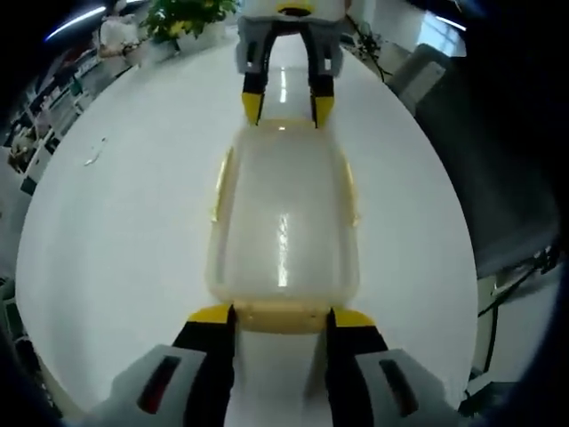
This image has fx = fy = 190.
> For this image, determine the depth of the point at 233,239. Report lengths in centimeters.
About 14.3 cm
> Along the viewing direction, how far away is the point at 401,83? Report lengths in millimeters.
About 275 mm
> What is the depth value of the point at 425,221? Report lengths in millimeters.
About 154 mm
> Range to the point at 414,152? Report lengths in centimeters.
About 19.6 cm
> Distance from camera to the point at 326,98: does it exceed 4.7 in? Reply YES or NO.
YES
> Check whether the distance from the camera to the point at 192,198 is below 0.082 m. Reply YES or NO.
NO
